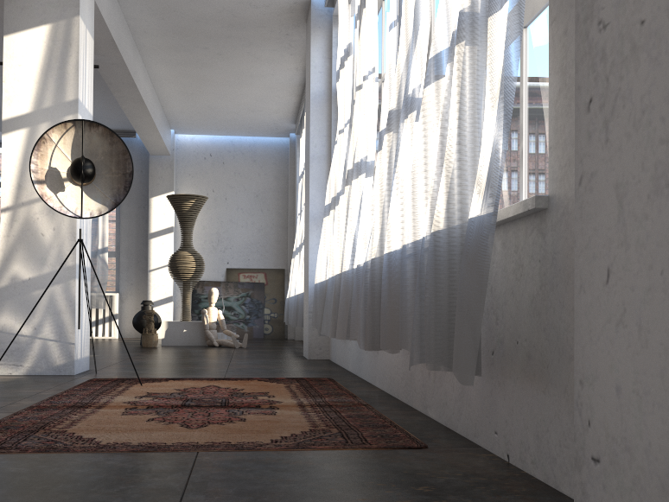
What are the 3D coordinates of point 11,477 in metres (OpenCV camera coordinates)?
(-0.98, 0.69, 2.27)

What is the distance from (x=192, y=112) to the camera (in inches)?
528

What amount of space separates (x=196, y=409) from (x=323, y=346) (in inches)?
177

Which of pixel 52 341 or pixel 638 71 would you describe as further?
pixel 52 341

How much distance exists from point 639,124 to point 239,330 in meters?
13.5

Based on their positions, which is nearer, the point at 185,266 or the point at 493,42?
the point at 493,42

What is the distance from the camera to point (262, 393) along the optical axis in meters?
4.67

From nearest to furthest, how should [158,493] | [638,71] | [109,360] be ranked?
[638,71]
[158,493]
[109,360]

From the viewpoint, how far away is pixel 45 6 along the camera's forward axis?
20.4 ft

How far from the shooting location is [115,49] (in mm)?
8777

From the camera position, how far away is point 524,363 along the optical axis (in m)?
2.47

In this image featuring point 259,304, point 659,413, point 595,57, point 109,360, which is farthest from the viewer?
point 259,304

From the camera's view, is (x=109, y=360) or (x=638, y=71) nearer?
(x=638, y=71)

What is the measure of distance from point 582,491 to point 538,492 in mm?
439

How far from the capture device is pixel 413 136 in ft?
13.3

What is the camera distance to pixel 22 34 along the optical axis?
20.3 feet

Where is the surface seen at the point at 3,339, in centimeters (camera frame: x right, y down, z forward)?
(-261, 70, 597)

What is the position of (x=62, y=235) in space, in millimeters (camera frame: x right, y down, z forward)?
(-2166, -123, 6094)

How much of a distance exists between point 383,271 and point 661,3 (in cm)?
247

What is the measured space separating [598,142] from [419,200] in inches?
60.8

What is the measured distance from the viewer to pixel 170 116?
13.7 m

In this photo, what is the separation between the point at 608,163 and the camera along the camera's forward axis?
1.66m

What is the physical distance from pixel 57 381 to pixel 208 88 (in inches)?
291
